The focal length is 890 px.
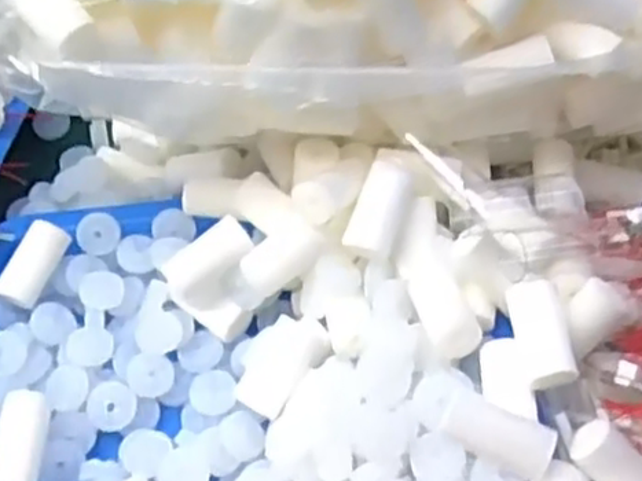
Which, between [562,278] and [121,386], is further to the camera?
[121,386]

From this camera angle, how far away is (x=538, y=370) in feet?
1.12

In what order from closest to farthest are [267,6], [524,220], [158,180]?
[267,6], [524,220], [158,180]

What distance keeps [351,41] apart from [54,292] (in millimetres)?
193

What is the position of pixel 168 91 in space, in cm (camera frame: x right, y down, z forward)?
(-6.3, -6.2, 37.4)

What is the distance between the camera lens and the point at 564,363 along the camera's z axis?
33.8 cm

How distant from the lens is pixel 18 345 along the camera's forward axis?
1.361 feet

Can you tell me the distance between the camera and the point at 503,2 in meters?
0.36

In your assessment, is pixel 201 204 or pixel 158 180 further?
pixel 158 180

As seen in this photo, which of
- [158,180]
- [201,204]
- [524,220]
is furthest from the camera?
[158,180]

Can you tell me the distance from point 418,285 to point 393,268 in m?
0.01

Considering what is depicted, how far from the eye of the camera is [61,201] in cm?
48.5

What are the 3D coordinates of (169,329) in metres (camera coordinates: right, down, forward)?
(-0.069, 0.041, 0.414)

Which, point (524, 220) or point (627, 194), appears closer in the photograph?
point (524, 220)

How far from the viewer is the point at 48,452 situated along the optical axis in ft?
1.28

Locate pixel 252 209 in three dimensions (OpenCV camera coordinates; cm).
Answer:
(-3.1, -1.4, 40.8)

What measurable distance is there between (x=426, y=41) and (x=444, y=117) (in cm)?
3.4

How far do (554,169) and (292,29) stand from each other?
155 millimetres

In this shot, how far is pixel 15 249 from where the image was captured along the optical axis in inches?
17.32

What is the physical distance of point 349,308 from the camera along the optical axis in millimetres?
387

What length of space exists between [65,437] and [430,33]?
235mm

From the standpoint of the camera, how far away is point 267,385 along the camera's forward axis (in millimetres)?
379

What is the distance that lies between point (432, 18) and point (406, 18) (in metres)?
0.01
